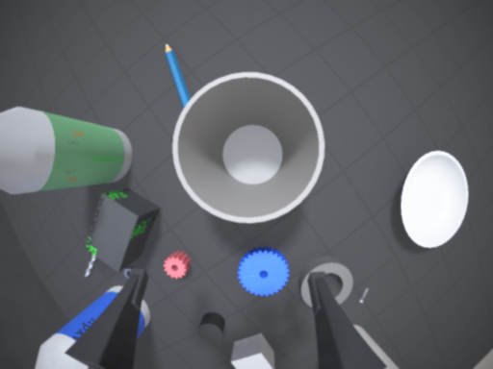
Fingertips to the roll of tape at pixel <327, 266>, what's the distance, in cm? -> 13.5 cm
Looking at the image, is the box at pixel <120, 228> situated on the gripper's left or right? -> Left
Figure out the distance from the fingertips to the spot at <429, 257>. In cm, please. -> 25.7 cm
The gear at pixel <178, 260>, left of the hand or right of it? -> Left
